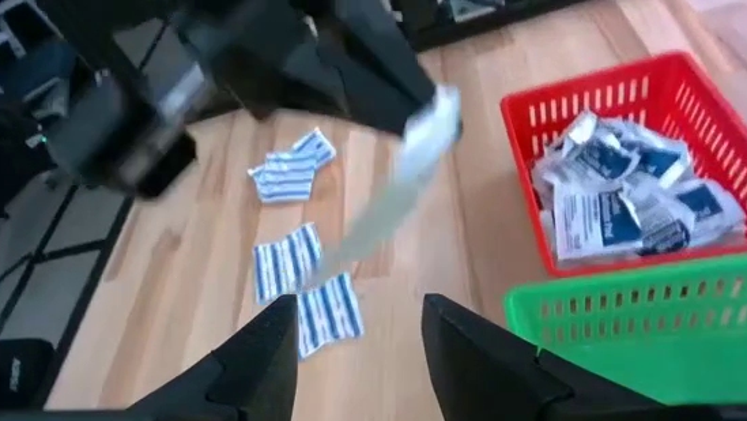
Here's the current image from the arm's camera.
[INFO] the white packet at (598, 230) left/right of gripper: Right.
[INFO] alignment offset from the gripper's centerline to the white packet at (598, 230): 5.3 inches to the right, 0.9 inches down.
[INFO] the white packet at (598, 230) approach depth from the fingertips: 5.1 inches.
